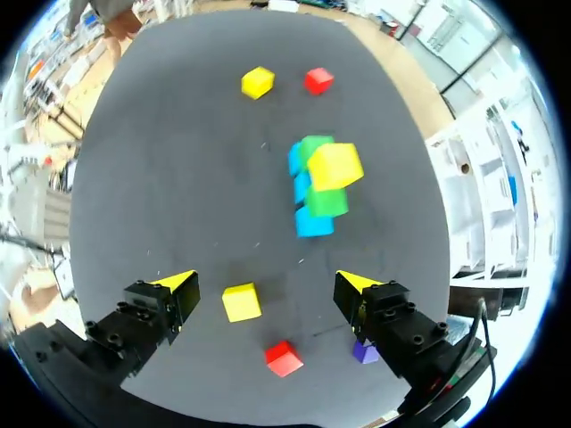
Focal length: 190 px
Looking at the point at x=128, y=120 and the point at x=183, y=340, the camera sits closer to the point at x=183, y=340.
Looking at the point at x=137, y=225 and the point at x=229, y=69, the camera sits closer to the point at x=137, y=225.
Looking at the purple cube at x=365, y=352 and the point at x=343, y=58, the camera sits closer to the purple cube at x=365, y=352.
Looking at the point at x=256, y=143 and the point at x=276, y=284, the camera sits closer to the point at x=276, y=284.
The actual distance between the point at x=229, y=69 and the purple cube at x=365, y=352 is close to 0.47 m.
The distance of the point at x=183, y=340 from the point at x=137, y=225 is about 0.15 m.
